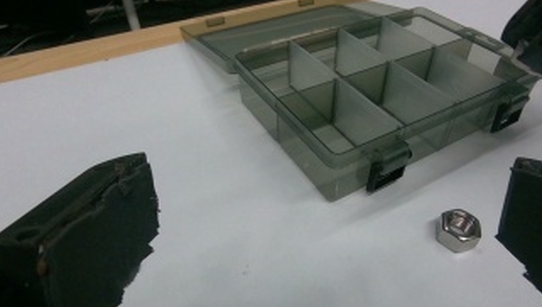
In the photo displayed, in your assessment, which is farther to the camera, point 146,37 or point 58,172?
point 146,37

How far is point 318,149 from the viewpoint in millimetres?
202

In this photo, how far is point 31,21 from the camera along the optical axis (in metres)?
1.619

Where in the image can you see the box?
[373,95]

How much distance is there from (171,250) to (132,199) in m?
0.131

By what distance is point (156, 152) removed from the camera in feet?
0.859

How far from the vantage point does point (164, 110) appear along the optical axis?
29.8cm

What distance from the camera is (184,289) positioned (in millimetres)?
186

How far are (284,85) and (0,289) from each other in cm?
27.1

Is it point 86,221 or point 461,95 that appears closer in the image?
point 86,221

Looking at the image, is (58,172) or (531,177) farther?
(58,172)

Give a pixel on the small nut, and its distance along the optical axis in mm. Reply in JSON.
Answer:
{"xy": [460, 230], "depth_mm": 191}

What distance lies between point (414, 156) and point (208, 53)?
0.692 ft

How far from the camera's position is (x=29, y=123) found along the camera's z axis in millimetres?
289

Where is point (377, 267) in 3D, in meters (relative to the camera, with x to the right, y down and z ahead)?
(0.057, 0.060, 0.190)

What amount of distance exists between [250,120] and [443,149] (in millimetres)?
144

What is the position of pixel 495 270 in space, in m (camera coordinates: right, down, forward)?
(0.119, 0.062, 0.186)

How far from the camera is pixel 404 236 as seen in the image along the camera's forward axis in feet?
0.666

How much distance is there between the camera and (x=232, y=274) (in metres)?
0.191
